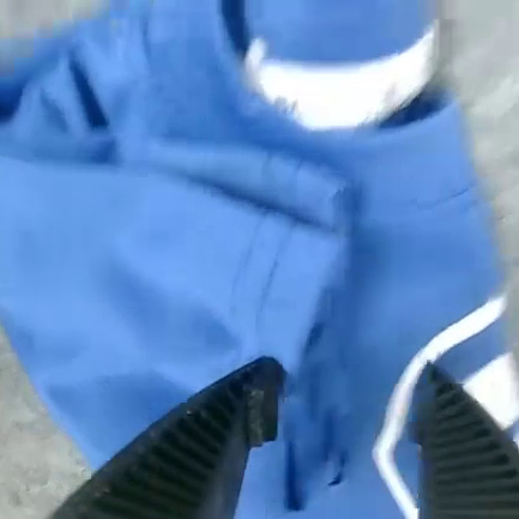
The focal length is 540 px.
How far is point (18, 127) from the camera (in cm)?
12.7
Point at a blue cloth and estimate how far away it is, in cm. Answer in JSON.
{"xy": [160, 265], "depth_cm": 13.0}
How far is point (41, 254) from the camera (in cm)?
13.0
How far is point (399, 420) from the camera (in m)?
0.166
